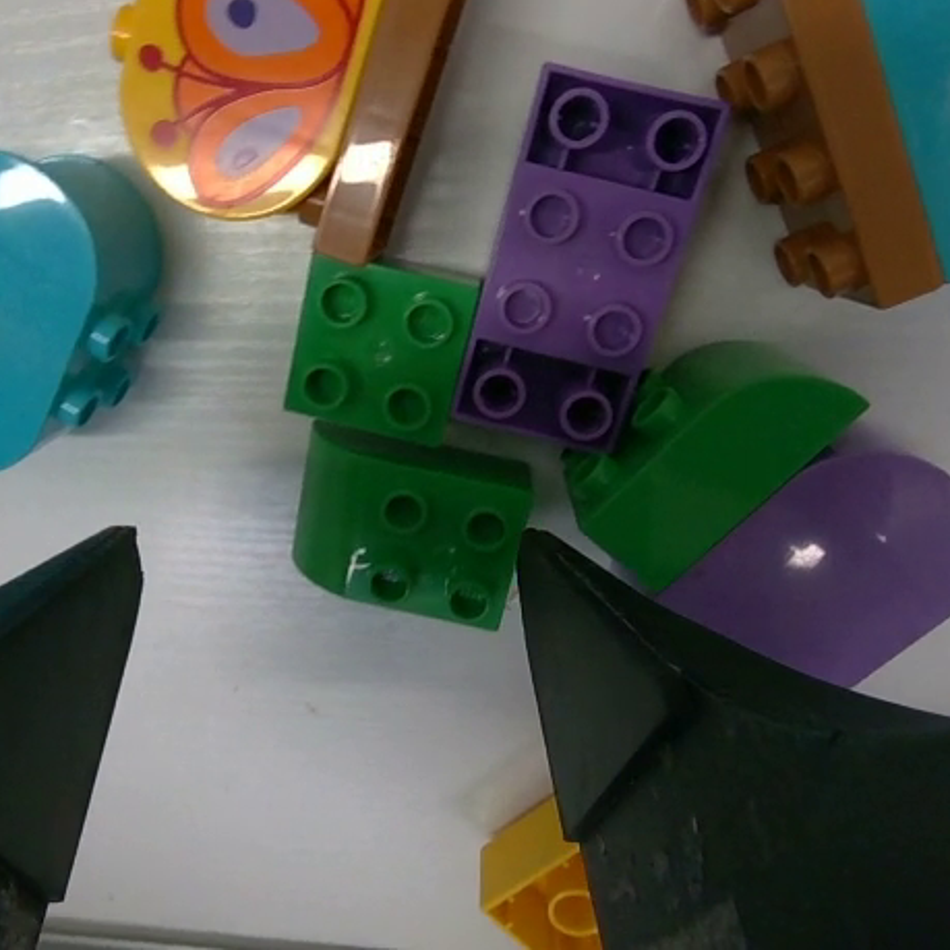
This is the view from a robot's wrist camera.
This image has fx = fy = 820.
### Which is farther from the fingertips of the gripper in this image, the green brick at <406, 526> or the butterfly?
butterfly

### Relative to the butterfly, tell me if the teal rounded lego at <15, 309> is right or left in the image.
left

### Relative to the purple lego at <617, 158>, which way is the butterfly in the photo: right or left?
left

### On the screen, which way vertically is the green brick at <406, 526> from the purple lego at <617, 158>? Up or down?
down

